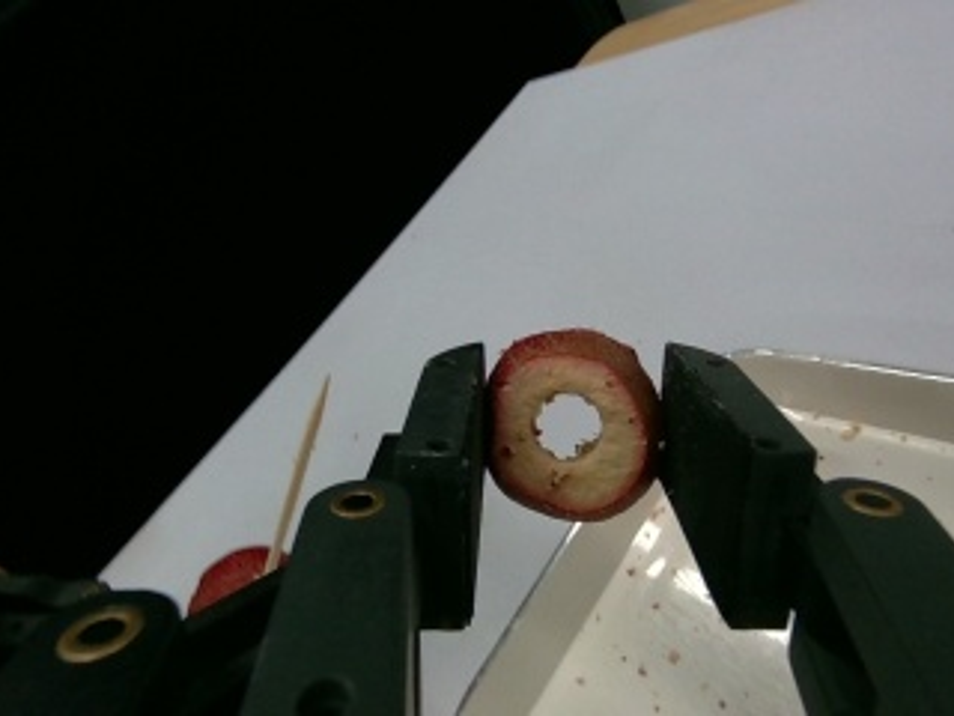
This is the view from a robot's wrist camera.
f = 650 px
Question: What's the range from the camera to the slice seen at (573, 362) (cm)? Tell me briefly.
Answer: The camera is separated from the slice seen at (573, 362) by 8.2 cm.

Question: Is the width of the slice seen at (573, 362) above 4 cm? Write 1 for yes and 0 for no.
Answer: 0

